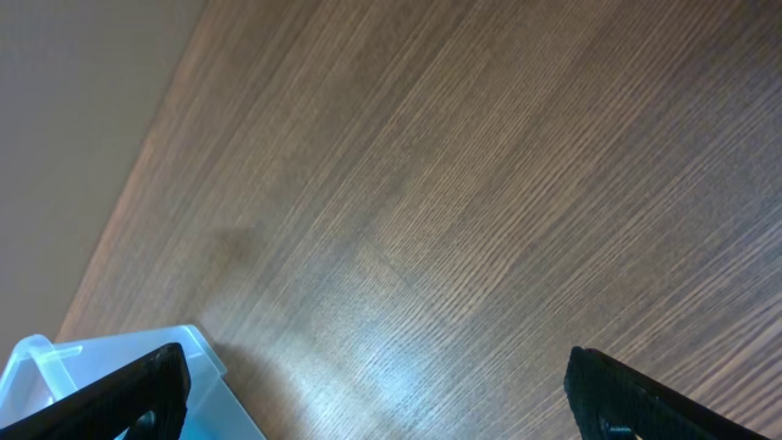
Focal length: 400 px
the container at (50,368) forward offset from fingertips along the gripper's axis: 14.0 cm.
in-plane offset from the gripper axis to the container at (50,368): Left by 24.4 cm, down by 14.5 cm.
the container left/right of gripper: Left.
